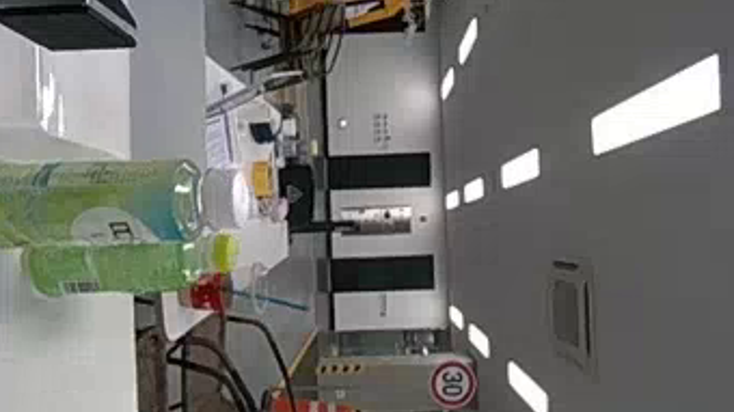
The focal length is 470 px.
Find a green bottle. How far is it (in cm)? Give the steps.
Location: (150, 266)
Endpoints: (29, 274), (234, 259)
Apparent size = √((234 - 29)² + (274 - 259)²) = 206 px
Actual size ≈ 15.3 cm
Distance from the camera = focal length × actual size / apparent size = 470 × 15.3 / 206 = 34.9 cm
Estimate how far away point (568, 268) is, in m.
3.941
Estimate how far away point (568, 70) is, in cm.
383.9
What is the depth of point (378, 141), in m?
8.904
